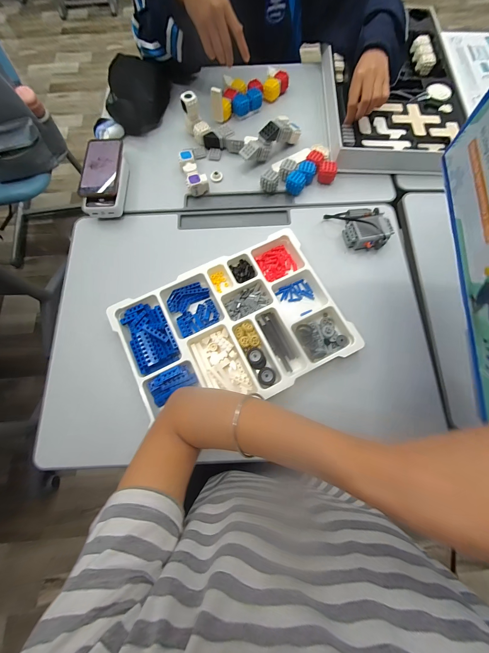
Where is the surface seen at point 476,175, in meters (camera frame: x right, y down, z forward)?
(0.243, -0.158, 0.257)

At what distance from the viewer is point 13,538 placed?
34.01 inches

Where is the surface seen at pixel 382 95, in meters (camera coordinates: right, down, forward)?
(0.264, -0.443, 0.471)

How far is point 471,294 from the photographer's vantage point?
26.0 centimetres

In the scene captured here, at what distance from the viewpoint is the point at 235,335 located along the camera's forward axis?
0.435m

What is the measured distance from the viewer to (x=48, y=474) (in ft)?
3.046

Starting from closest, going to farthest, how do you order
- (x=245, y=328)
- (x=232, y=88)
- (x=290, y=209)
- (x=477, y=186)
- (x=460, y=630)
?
1. (x=460, y=630)
2. (x=477, y=186)
3. (x=245, y=328)
4. (x=290, y=209)
5. (x=232, y=88)

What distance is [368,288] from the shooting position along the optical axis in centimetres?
47.9

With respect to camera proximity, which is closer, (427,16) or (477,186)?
(477,186)

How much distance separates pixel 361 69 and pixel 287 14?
1.181ft

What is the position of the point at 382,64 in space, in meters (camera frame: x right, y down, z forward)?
(0.263, -0.498, 0.468)

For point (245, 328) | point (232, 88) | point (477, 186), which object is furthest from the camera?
point (232, 88)

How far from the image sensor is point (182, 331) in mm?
456

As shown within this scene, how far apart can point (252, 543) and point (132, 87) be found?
856 millimetres

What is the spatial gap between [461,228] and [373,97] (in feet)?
1.259

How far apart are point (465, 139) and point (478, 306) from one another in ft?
0.611

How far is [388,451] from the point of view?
0.161m

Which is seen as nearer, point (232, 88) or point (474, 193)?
point (474, 193)

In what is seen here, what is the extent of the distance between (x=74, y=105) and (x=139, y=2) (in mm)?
1220

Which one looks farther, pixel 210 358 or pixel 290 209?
pixel 290 209

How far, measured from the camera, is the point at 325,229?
515 mm

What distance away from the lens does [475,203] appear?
258 mm

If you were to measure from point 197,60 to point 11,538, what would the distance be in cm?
160.4
